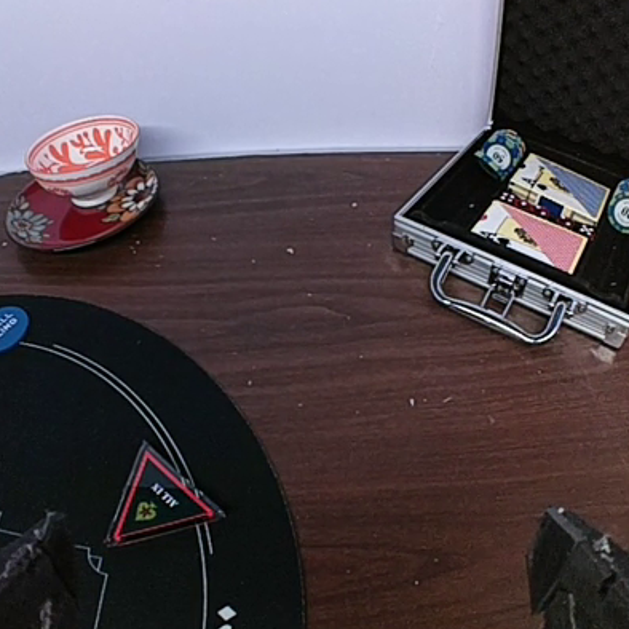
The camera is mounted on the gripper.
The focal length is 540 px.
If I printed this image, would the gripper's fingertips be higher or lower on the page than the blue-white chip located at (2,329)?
lower
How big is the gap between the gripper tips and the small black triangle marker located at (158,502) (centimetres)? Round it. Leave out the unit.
22
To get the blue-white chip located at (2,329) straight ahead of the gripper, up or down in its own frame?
down
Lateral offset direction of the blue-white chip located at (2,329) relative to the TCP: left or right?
left
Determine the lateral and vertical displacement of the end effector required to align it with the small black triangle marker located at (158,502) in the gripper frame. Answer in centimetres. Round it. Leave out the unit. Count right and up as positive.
-8, -15
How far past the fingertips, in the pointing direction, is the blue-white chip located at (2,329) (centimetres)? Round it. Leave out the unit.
27
